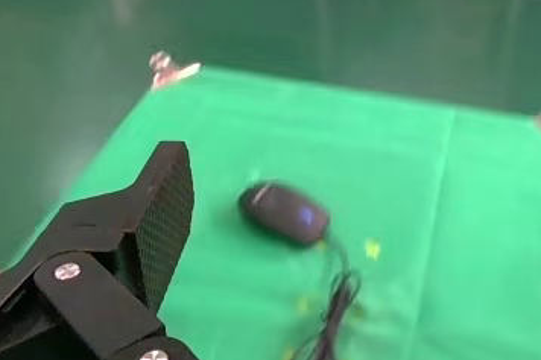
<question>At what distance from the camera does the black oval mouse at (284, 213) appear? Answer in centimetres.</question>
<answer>65.3 centimetres.</answer>
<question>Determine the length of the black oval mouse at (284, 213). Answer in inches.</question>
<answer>3.7 inches.</answer>
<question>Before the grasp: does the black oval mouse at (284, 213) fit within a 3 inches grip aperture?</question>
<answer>Yes.</answer>
